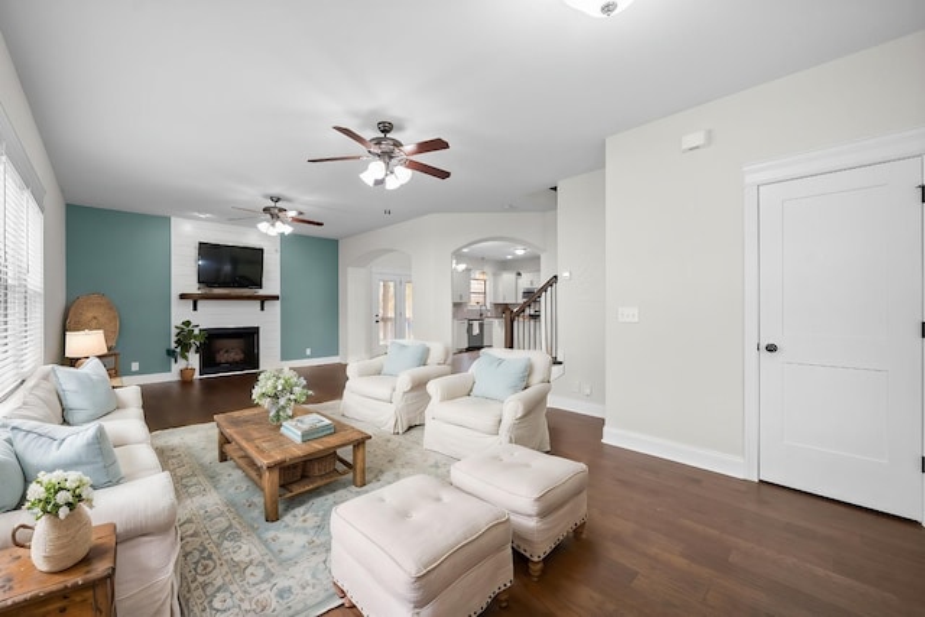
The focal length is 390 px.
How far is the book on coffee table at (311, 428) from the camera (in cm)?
270.1
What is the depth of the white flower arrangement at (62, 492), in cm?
119.5
